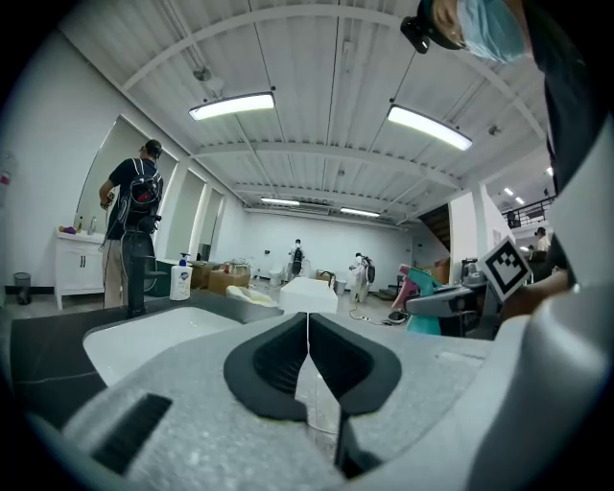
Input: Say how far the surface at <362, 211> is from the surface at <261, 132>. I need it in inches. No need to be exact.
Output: 124 in
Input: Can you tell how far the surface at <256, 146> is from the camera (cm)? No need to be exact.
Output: The surface at <256, 146> sits about 224 cm away.
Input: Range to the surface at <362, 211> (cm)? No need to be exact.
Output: The depth is 394 cm.
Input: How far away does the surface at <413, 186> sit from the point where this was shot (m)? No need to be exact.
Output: I'd say 2.71 m.
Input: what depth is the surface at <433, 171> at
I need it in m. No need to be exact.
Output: The surface at <433, 171> sits about 2.08 m away.
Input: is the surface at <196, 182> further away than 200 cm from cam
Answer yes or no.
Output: Yes
